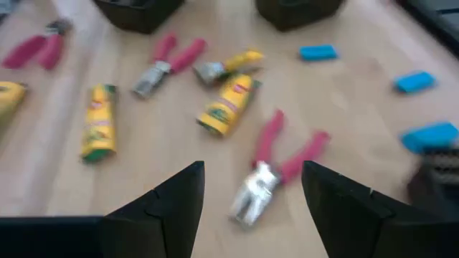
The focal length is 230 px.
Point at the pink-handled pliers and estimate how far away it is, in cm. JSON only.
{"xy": [268, 176], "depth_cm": 22.6}
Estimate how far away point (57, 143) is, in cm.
27.0
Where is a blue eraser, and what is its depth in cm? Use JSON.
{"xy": [316, 53], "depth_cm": 33.7}
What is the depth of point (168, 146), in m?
0.26
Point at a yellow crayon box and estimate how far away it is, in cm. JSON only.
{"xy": [99, 139], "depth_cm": 24.7}
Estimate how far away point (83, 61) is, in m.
0.35
